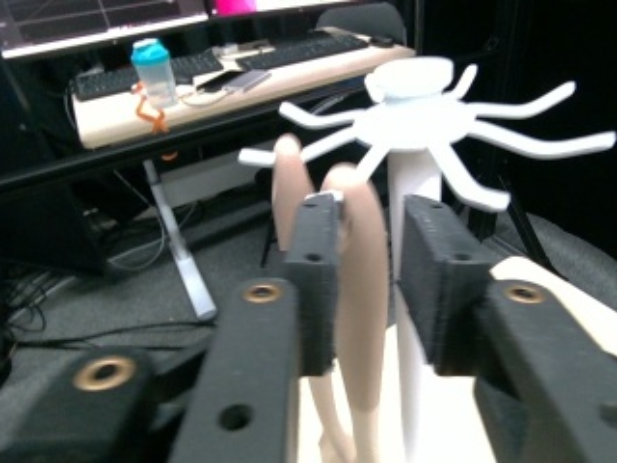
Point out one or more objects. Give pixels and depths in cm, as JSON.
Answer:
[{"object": "blue-capped bottle", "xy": [155, 74], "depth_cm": 108.4}]

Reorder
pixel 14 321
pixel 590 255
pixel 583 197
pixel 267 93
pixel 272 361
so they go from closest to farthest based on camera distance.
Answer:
1. pixel 272 361
2. pixel 267 93
3. pixel 583 197
4. pixel 590 255
5. pixel 14 321

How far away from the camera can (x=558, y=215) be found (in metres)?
1.424

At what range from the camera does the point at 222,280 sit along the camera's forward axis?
1690 mm

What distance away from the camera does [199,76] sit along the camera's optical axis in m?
1.314

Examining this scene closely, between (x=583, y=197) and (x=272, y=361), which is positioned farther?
(x=583, y=197)

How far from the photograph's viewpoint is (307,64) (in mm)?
1349

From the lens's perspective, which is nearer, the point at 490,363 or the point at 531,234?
the point at 490,363

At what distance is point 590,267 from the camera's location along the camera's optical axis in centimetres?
140.0

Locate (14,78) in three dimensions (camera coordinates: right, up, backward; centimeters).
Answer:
(-77.2, 40.4, -115.9)

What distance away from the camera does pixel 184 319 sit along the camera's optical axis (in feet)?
5.090

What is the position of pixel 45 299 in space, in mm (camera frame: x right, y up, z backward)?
(-1036, -271, -1729)

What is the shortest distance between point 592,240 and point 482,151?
1.575 feet

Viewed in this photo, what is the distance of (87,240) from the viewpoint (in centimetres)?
153.0

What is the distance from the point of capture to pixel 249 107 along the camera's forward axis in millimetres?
1089

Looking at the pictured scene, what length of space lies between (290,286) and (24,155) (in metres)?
1.461

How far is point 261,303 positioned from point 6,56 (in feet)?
4.978

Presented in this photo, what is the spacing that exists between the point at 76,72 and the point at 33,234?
2.052 ft
